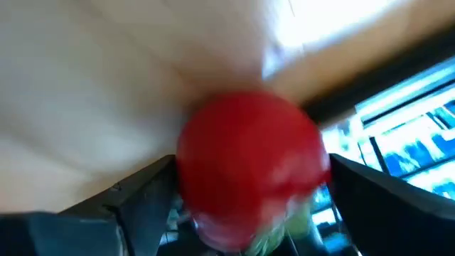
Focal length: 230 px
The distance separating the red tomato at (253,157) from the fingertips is 1.1 in.
